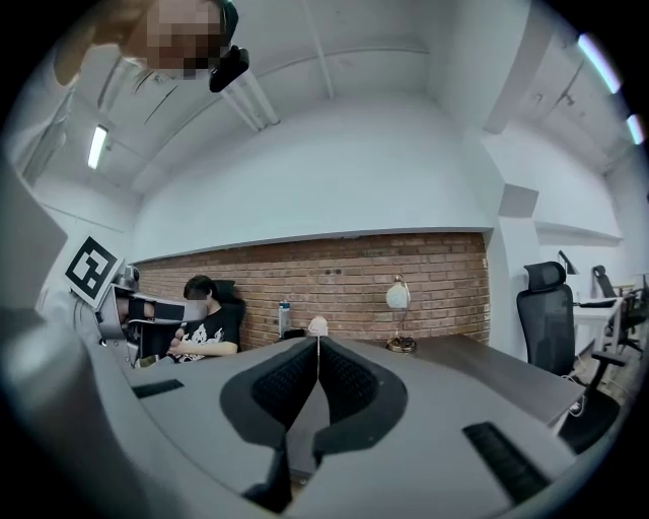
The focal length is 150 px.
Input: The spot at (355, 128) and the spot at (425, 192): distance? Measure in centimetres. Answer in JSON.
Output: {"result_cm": 80.0}
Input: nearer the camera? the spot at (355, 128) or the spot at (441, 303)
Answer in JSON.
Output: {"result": "spot at (441, 303)"}
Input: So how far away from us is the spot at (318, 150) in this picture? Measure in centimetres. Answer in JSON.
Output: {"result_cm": 105.1}
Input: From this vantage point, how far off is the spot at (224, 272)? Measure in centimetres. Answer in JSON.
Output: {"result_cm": 123.7}
